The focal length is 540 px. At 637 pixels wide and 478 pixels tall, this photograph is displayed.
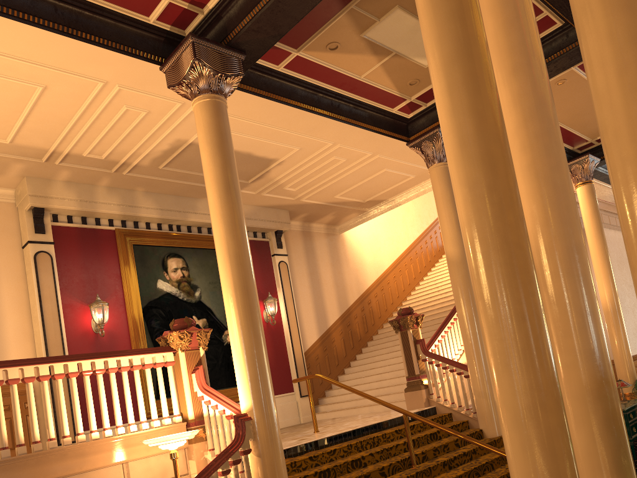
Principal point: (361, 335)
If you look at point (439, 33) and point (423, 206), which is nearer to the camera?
point (439, 33)

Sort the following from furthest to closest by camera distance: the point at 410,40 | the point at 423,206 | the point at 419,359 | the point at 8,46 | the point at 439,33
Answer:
the point at 423,206 > the point at 419,359 > the point at 410,40 > the point at 8,46 > the point at 439,33

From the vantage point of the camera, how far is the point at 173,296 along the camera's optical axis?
10.3m

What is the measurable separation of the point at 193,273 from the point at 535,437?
9.12m

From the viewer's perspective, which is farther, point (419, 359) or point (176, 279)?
point (176, 279)

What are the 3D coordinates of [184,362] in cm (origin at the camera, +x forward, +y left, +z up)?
(621, 203, -31)

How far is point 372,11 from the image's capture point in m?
6.05

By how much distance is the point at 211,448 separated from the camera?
6.13 meters

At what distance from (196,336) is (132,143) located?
3694 millimetres

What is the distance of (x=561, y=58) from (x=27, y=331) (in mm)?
8853

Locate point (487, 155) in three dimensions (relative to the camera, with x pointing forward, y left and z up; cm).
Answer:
(290, -66, 96)

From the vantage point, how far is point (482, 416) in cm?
844

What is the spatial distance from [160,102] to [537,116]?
555cm

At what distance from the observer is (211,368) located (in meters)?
10.6

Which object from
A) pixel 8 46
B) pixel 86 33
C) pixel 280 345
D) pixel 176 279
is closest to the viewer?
pixel 86 33

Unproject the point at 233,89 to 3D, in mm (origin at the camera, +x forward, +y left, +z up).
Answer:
(5933, 1437, 2692)

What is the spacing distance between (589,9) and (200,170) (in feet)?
26.5

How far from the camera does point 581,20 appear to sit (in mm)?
2523

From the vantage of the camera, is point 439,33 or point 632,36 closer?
point 632,36

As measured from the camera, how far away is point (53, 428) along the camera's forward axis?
5213 mm

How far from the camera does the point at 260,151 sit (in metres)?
9.16

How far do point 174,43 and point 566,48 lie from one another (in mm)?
4921

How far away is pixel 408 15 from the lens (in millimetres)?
6235
